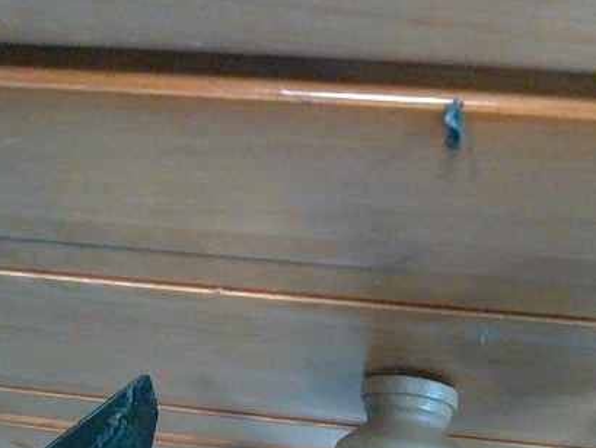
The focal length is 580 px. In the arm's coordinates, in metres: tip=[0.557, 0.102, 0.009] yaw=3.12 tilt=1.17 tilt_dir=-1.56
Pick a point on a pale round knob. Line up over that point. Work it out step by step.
Pale round knob: pixel (401, 445)
Going straight down, the gripper lands at: (382, 390)
Offset right in the picture ≈ 0.002 m
Offset up in the picture ≈ -0.010 m
Picture right, in the arm's axes = (cos(yaw), sin(yaw)) = (cos(3.12), sin(3.12)) = (-1.000, 0.022)
Picture up, in the arm's axes = (-sin(yaw), cos(yaw)) = (-0.022, -1.000)
Move = offset right * picture right + offset up * picture up = 0.002 * (-1.000, 0.022) + (-0.010) * (-0.022, -1.000) = (-0.002, 0.010) m
New position = tip + move = (0.557, 0.102) + (-0.002, 0.010) = (0.555, 0.112) m
Distance to move = sqrt((-0.002)^2 + 0.010^2) = 0.010 m
Lined up to begin with (within 0.02 m)? 0.010 < 0.02, so yes
